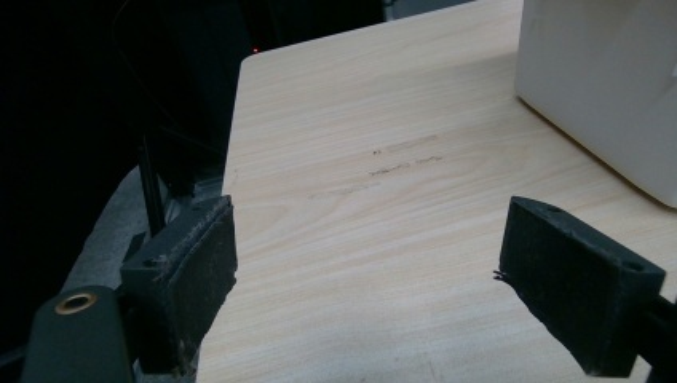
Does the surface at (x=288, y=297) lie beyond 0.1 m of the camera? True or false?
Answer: true
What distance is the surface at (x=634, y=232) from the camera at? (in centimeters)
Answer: Estimated at 18.3 cm.
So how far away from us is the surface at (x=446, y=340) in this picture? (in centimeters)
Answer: Roughly 16.1 cm.
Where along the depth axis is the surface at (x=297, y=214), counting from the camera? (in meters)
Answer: That's 0.242 m.
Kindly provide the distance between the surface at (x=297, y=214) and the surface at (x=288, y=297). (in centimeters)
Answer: They're about 6.5 cm apart.
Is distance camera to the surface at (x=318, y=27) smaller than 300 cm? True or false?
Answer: true
